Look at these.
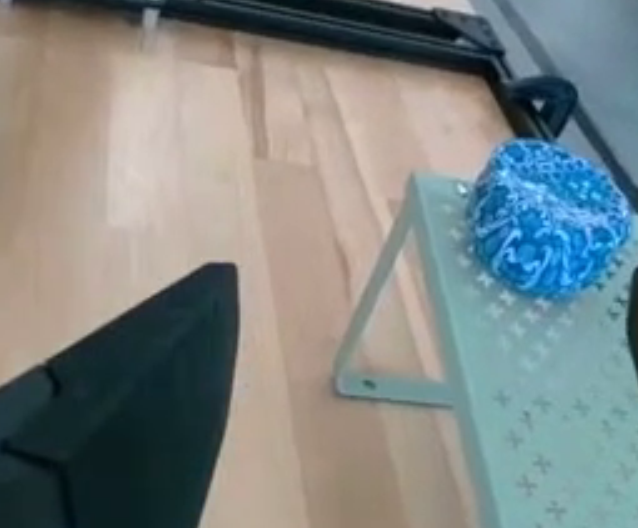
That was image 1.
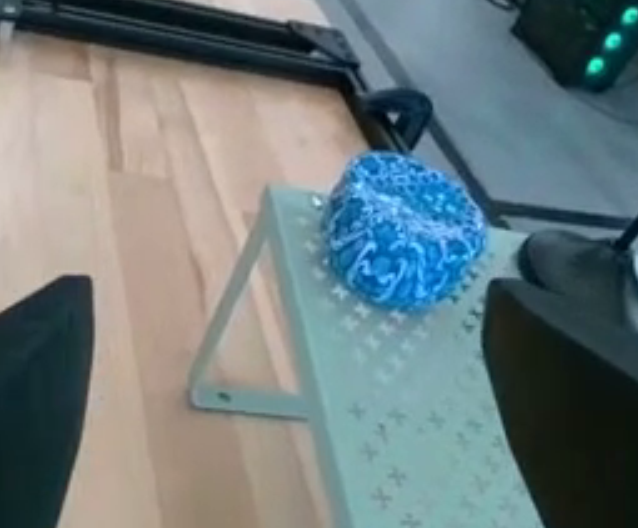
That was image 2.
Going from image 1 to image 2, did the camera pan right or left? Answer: Right.
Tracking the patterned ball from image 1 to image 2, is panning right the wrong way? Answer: Yes.
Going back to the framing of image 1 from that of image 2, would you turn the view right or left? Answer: Left.
